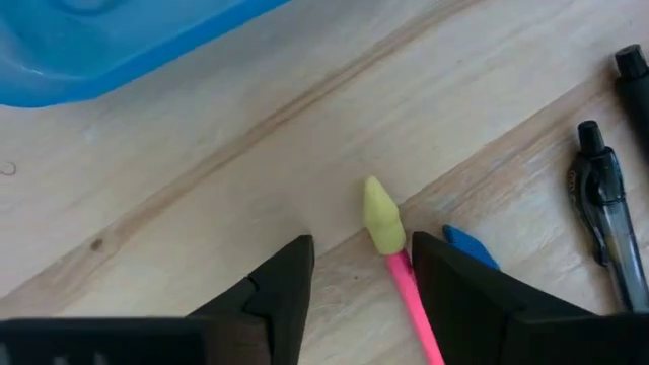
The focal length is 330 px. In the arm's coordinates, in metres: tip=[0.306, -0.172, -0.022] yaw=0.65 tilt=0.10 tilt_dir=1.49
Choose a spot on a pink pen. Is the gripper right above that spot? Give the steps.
Pink pen: pixel (402, 266)
Spot straight below the gripper: (357, 243)
Offset right in the image: about 0.012 m
Offset up in the image: about -0.001 m
Image right, in the arm's axes = (cos(yaw), sin(yaw)) = (cos(0.65), sin(0.65)) = (0.796, 0.605)
Image up, in the arm's axes = (-sin(yaw), cos(yaw)) = (-0.605, 0.796)
Move = offset right * image right + offset up * image up = 0.012 * (0.796, 0.605) + (-0.001) * (-0.605, 0.796) = (0.010, 0.006) m
Goal = tip + move = (0.306, -0.172) + (0.010, 0.006) = (0.316, -0.166) m
Length of the move = sqrt(0.010^2 + 0.006^2) = 0.012 m
Lined up (within 0.02 m)? 0.012 < 0.02, so yes
